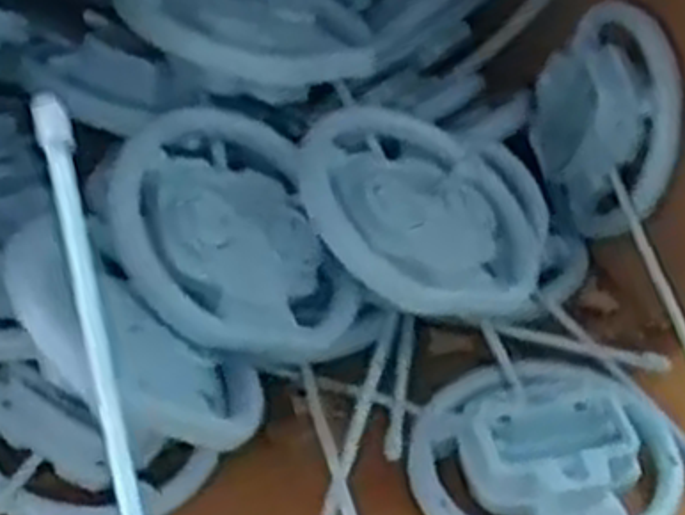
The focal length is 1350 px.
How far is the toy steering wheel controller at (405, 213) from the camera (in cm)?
53.9
